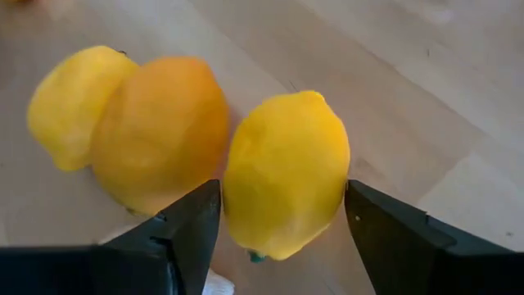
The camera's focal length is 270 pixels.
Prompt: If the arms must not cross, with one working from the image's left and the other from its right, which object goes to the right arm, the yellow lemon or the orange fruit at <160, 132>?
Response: the yellow lemon

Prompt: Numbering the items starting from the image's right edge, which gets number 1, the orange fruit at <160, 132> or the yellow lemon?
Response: the yellow lemon

